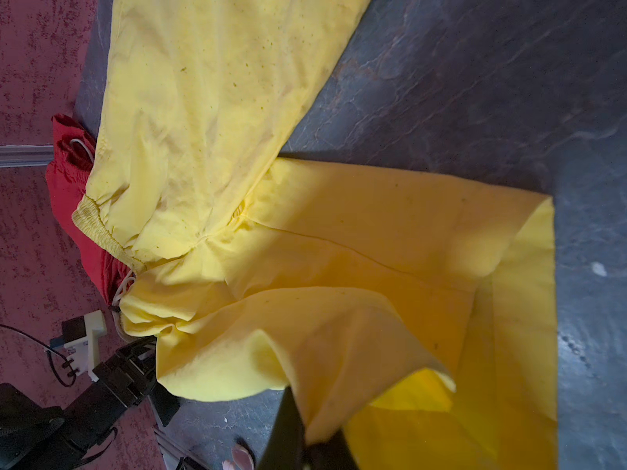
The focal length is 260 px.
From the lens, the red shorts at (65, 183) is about 50 cm away.
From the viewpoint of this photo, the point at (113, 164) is 38 cm away.
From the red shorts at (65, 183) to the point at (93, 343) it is 32 cm.
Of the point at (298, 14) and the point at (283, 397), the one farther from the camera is the point at (298, 14).
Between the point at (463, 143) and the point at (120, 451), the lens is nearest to the point at (463, 143).
